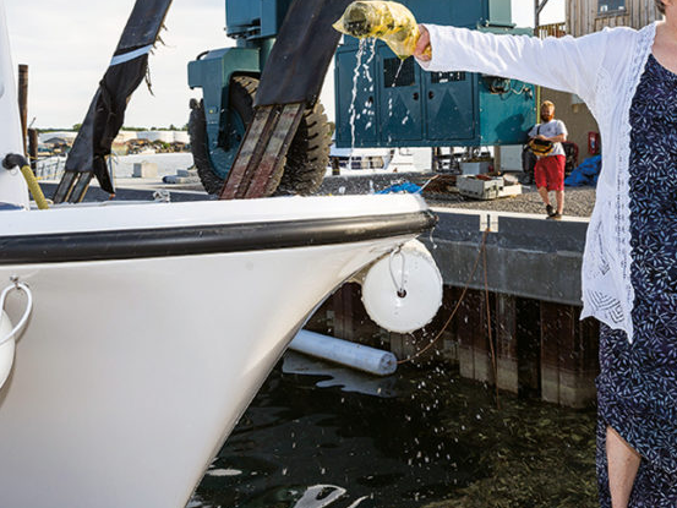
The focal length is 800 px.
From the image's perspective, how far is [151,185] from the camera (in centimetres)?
1681

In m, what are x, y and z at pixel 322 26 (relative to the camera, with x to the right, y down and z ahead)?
(-0.10, -1.52, 5.32)

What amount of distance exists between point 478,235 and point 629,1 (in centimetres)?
1335

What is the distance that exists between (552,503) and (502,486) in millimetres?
382

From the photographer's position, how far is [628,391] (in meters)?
2.01

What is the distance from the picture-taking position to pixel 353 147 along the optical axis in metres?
11.0

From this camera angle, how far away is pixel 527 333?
6679 mm

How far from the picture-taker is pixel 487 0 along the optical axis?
28.9ft

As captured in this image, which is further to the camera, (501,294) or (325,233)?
(501,294)

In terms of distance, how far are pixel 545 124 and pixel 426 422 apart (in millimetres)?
3662

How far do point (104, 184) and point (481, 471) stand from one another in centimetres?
342

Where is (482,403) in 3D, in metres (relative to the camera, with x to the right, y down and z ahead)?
(1.22, 1.25, 6.69)

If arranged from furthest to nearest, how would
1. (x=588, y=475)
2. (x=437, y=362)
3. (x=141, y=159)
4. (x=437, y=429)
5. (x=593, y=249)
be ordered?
(x=141, y=159) > (x=437, y=362) > (x=437, y=429) > (x=588, y=475) > (x=593, y=249)

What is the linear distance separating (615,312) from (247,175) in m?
3.66

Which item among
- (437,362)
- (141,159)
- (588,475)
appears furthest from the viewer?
(141,159)

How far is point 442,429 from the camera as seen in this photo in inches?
244

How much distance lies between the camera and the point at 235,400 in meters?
2.89

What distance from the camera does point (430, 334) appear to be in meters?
7.73

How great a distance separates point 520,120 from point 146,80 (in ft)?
17.0

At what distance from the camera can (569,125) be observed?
612 inches

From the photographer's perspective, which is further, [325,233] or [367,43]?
[367,43]

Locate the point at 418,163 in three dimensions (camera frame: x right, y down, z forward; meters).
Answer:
(2.50, -2.83, 24.90)

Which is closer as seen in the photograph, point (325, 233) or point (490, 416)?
point (325, 233)
